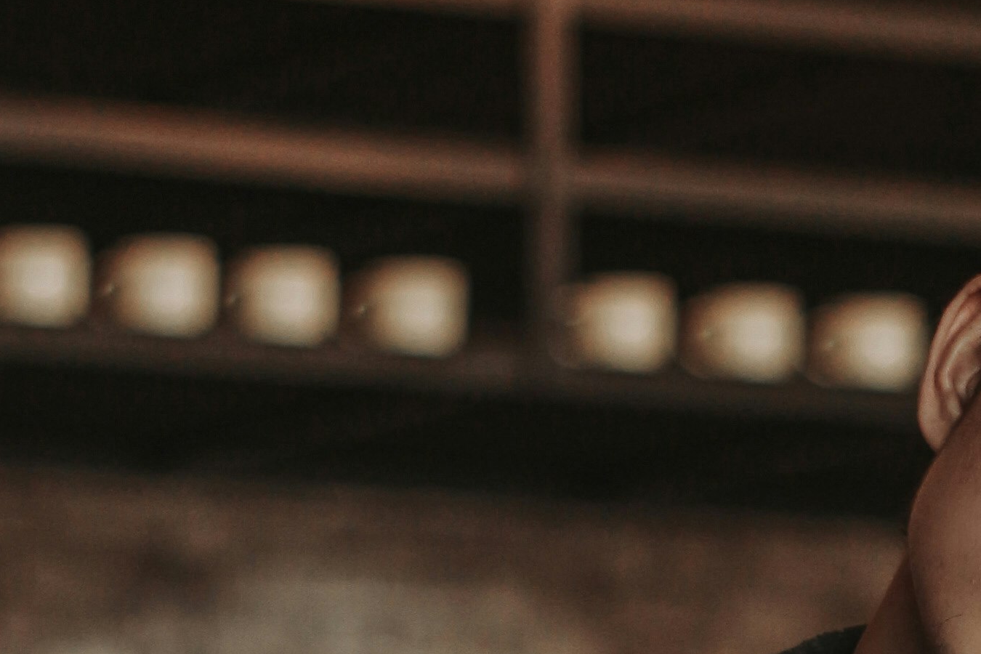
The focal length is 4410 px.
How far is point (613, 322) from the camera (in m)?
5.199
